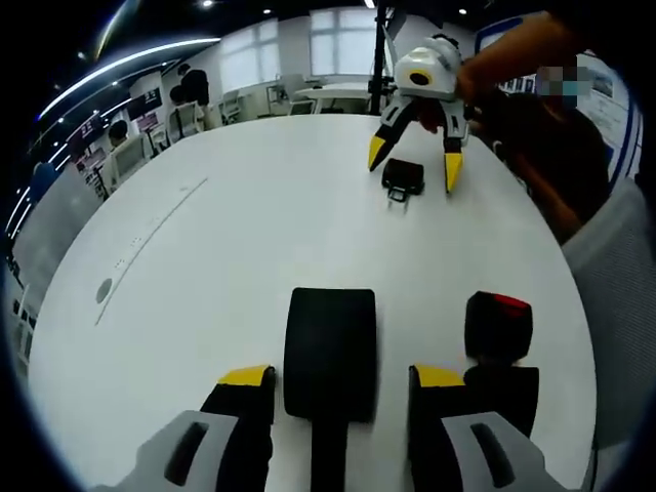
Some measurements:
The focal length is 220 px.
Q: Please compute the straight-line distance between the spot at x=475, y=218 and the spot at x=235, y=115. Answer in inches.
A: Looks like 150.2 inches.
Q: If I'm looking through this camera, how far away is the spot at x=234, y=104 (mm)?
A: Maybe 2520 millimetres.
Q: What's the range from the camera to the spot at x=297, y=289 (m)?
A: Around 0.127 metres.
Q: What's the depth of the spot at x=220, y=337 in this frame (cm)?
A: It's roughly 13.6 centimetres from the lens.
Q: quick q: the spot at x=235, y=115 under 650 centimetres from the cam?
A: yes
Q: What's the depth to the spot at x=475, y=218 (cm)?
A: The camera is 21.2 centimetres from the spot at x=475, y=218.
